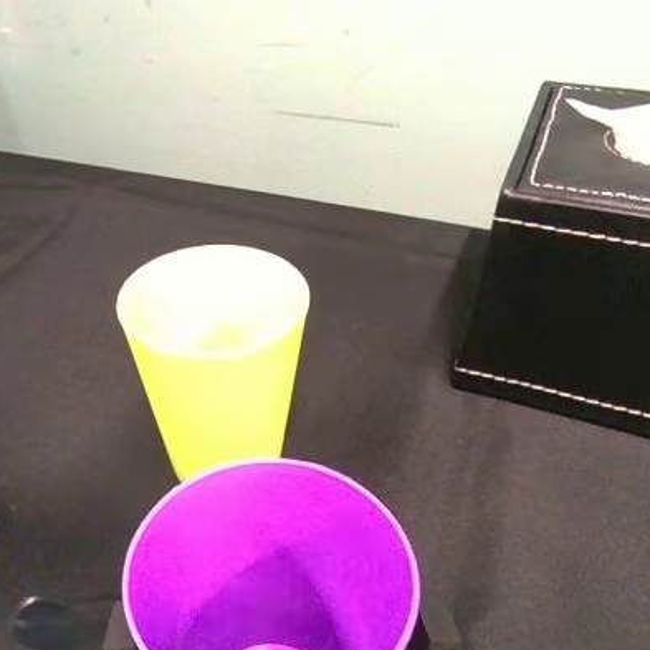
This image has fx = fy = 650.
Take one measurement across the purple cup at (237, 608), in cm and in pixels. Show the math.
Physical size ≈ 6.7 cm
Opposite edges: (127, 616), (419, 595)
Size in pixels = sqrt((419 - 127)^2 + (616 - 595)^2) = 293 px
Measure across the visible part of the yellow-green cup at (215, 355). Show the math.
Physical size ≈ 5.5 cm
Opposite edges: (139, 375), (301, 334)
Size in pixels = sqrt((301 - 139)^2 + (375 - 334)^2) = 167 px
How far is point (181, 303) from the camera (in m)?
0.24
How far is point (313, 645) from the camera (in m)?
0.20
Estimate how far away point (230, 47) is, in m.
0.65
